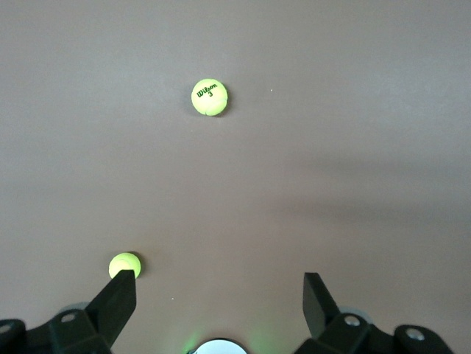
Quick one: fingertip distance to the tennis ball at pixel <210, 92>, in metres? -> 0.42 metres.
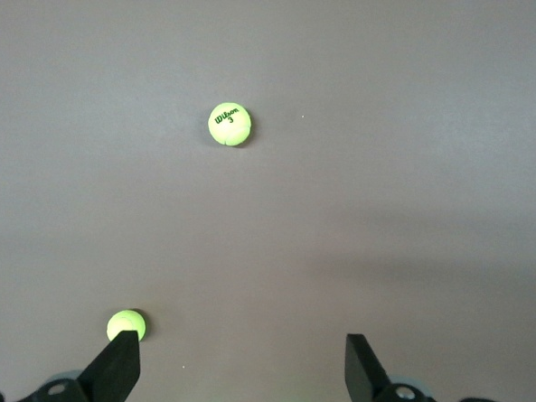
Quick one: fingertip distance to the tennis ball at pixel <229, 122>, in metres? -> 0.44 metres.
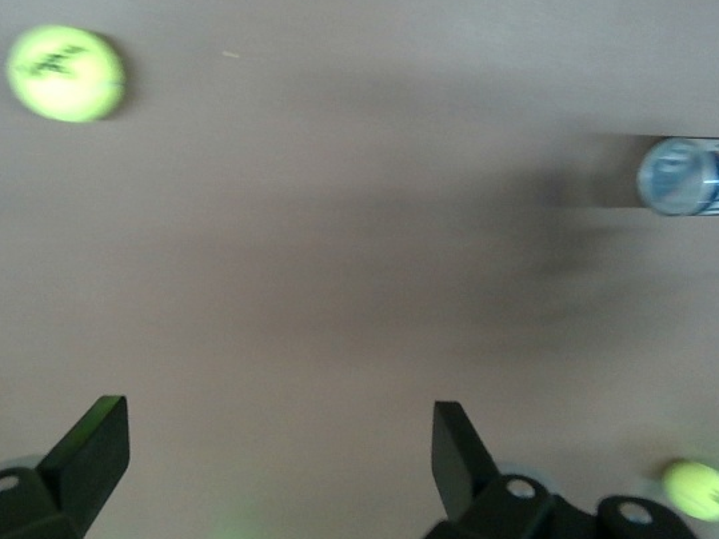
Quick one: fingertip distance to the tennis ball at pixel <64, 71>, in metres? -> 0.30 metres.
